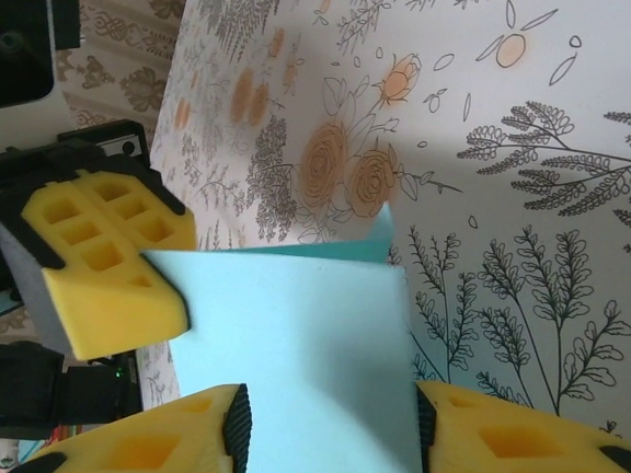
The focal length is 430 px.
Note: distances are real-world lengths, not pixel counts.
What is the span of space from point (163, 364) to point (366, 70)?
1.063 ft

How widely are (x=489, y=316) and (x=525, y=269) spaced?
1.6 cm

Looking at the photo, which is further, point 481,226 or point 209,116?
point 209,116

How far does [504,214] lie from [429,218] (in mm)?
27

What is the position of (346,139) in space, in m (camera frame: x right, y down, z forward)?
(0.013, -0.041, 0.183)

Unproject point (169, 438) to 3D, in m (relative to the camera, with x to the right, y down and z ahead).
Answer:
(-0.024, 0.033, 0.070)

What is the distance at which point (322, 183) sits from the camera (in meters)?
0.195

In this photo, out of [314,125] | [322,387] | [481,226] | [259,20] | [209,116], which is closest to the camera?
[322,387]

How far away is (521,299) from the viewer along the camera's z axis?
10.4 cm

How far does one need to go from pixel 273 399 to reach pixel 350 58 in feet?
0.487

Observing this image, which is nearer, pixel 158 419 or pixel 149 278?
pixel 158 419

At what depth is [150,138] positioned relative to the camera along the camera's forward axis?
0.692 m

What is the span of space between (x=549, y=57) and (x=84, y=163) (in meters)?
0.152

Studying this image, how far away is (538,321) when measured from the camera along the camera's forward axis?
0.099 m

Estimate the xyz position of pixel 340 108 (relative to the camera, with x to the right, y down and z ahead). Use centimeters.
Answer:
(1.1, -5.7, 19.2)

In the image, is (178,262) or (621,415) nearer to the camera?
(621,415)

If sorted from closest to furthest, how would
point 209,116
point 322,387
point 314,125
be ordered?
point 322,387 → point 314,125 → point 209,116

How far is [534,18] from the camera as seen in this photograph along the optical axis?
4.43 inches

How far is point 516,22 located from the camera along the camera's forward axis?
11.7cm

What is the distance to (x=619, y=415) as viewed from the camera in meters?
0.082

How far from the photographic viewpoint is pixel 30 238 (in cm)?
12.7

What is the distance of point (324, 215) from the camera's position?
18.9 centimetres

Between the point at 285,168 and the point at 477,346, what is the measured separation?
0.487 feet
